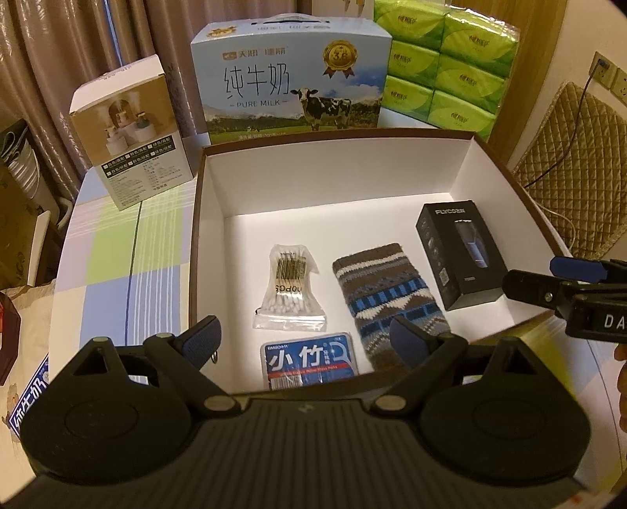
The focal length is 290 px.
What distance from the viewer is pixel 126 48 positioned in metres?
0.76

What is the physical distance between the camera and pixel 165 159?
1.199ft

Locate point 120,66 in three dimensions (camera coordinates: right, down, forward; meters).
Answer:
(-0.747, -0.737, 0.818)

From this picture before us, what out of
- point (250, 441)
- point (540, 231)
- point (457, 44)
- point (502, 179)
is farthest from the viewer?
point (457, 44)

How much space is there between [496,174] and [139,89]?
0.44m

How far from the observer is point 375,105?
39.9 cm

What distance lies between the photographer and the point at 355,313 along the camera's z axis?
28.8 cm

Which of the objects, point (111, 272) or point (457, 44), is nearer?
point (111, 272)

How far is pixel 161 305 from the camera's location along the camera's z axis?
30.4 centimetres

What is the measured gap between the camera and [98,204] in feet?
1.28

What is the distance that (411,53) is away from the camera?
1.387 ft

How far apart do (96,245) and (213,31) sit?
1.153 feet

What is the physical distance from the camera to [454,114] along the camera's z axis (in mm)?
474

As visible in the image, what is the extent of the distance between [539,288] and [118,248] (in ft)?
1.48

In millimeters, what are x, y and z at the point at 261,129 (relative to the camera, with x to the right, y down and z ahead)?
(-70, -186, 421)

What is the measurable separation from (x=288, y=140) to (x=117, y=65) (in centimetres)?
108.7

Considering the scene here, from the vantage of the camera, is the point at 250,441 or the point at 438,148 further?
the point at 438,148

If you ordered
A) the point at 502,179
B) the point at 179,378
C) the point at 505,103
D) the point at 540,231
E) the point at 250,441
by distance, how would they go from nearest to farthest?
the point at 250,441, the point at 179,378, the point at 540,231, the point at 502,179, the point at 505,103

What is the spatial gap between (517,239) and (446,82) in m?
0.34

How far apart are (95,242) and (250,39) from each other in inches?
14.03

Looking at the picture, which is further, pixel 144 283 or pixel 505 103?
pixel 505 103

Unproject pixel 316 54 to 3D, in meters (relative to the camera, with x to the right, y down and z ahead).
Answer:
(0.012, -0.261, 0.327)

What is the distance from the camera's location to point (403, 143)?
12.61 inches
